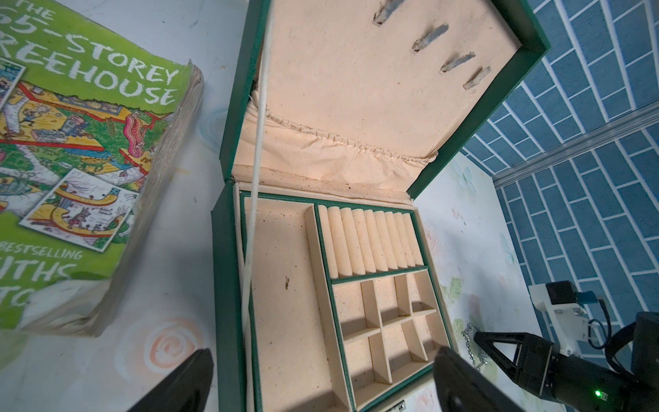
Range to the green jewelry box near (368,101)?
That's 7.3 inches.
